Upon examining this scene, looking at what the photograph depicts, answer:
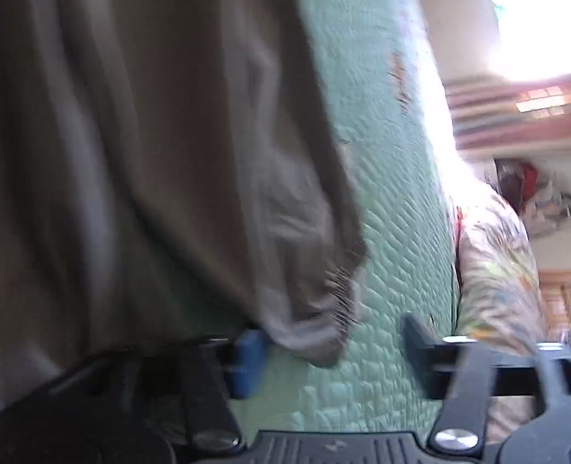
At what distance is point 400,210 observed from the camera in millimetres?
478

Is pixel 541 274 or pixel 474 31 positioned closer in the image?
pixel 541 274

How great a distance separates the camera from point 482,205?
117.4 cm

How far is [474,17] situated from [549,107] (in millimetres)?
678

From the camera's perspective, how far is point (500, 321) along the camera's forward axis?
71.1 cm

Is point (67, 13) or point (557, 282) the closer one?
point (67, 13)

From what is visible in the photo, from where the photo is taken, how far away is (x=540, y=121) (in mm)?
1923

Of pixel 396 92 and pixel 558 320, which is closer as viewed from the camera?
pixel 396 92

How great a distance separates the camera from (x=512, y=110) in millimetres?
1978

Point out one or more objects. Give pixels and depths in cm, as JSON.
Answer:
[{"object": "floral pillow", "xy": [495, 262], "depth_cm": 90.4}, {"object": "quilt", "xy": [392, 195], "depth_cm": 44.9}]

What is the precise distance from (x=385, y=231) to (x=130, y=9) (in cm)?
32.9

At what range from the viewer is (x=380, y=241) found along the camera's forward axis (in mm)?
389

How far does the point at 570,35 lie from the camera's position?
2.146 metres

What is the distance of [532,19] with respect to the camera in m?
2.205

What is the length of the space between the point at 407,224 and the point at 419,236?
0.075 m

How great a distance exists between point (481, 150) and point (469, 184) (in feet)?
3.053

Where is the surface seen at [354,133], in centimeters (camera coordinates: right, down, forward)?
(6.2, -9.0, 36.0)

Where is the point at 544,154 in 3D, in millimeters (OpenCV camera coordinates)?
(1500, -453, 2002)
